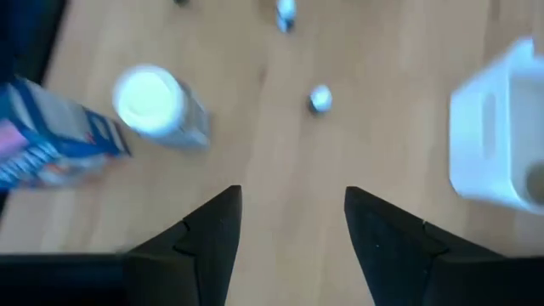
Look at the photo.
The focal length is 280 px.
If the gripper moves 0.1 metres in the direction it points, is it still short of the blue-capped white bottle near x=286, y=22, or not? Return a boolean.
true

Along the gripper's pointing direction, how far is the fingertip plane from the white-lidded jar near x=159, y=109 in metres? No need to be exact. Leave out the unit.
0.09

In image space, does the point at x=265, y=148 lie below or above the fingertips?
above

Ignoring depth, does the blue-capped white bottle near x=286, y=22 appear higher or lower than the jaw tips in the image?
higher

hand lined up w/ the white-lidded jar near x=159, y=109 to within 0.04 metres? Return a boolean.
false

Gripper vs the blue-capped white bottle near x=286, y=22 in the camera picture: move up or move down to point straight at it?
up

